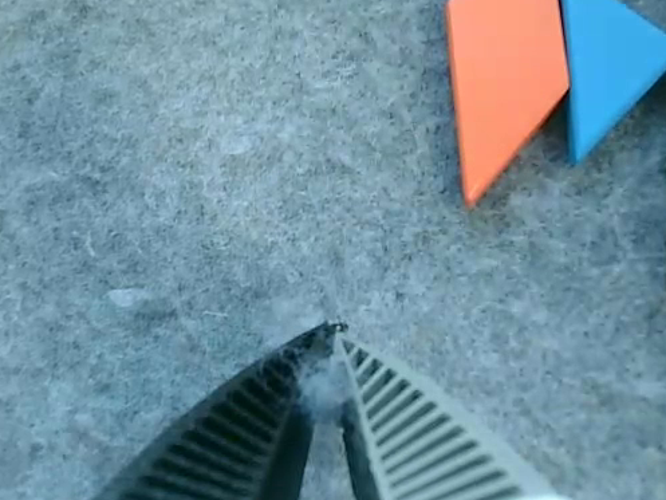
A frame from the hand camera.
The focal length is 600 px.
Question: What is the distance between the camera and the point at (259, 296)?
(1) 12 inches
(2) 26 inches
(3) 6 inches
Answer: 3

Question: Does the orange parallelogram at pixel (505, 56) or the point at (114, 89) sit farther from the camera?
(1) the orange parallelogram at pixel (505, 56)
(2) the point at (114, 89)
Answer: 2

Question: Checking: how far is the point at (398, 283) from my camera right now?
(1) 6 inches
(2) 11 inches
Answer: 1

